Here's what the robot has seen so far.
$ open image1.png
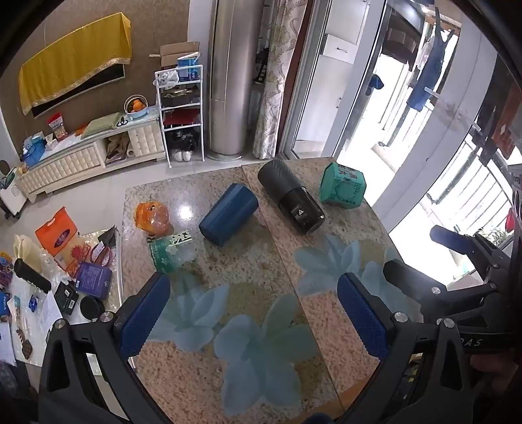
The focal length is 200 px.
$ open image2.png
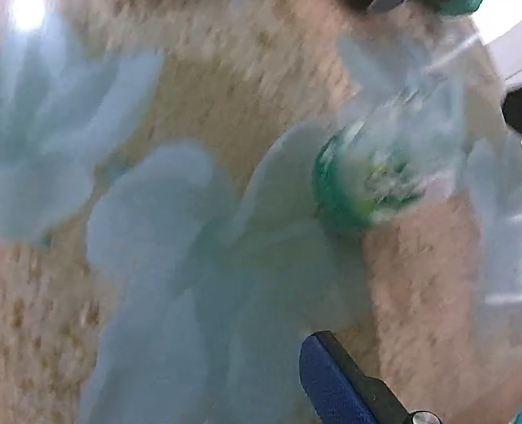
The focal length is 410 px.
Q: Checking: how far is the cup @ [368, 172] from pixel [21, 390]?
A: 8.2 inches
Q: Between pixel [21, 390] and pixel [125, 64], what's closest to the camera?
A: pixel [21, 390]
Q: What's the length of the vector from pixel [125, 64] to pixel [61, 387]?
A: 7.3 inches
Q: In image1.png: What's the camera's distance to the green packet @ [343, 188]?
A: 17.0 inches
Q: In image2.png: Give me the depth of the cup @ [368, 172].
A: 8.4 inches
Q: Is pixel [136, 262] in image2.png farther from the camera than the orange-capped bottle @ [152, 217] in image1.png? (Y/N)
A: N
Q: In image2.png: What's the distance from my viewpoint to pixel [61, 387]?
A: 6.7 inches
